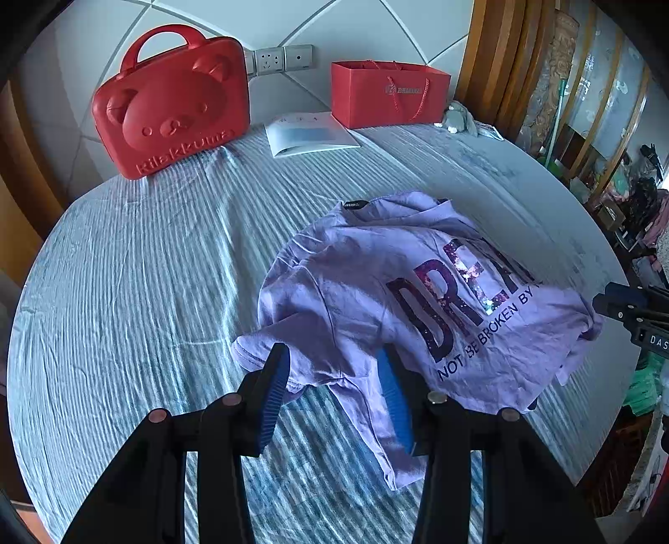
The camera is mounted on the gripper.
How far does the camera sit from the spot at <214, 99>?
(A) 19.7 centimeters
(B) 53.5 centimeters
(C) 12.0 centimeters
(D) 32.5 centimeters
D
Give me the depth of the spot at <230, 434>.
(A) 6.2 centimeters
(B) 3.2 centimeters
A
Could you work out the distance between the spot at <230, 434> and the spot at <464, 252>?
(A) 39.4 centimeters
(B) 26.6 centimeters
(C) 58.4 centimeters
B
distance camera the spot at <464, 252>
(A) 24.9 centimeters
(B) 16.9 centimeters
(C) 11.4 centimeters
A
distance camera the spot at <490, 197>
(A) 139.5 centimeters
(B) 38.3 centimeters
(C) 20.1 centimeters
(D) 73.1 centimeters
B
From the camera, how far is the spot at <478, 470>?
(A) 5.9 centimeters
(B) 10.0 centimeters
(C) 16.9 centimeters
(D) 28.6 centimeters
C
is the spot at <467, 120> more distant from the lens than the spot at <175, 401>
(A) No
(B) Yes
B
